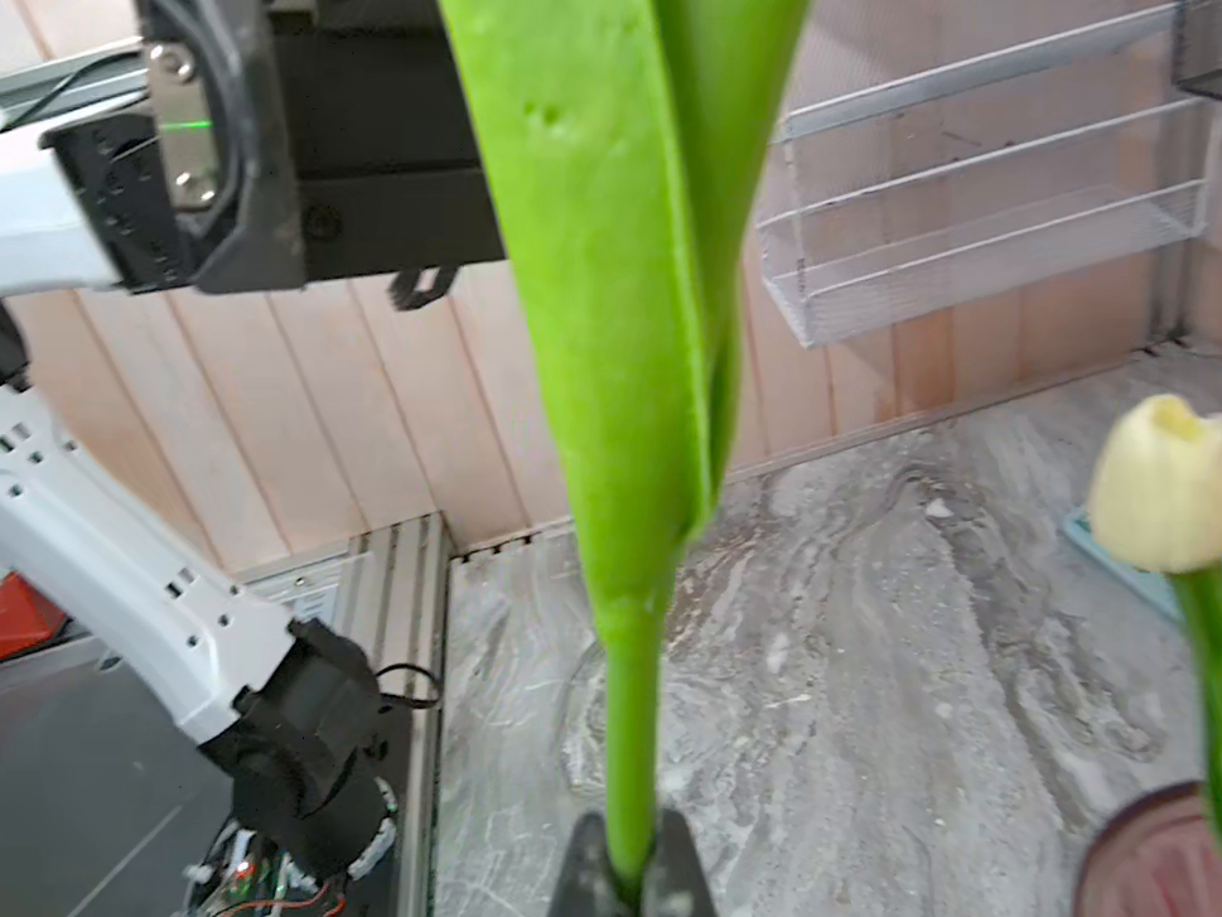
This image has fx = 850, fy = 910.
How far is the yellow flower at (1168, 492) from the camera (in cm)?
20.9
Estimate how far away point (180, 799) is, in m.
0.596
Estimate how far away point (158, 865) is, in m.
0.553
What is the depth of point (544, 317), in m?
0.066
